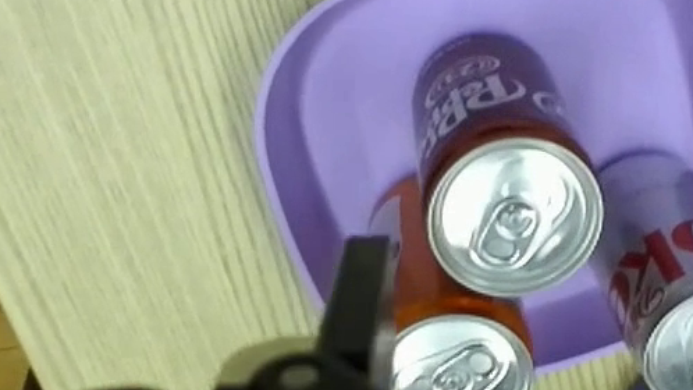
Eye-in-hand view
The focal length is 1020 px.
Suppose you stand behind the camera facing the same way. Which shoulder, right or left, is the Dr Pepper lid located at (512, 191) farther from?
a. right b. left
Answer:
b. left
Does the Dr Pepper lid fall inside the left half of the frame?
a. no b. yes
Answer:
a. no
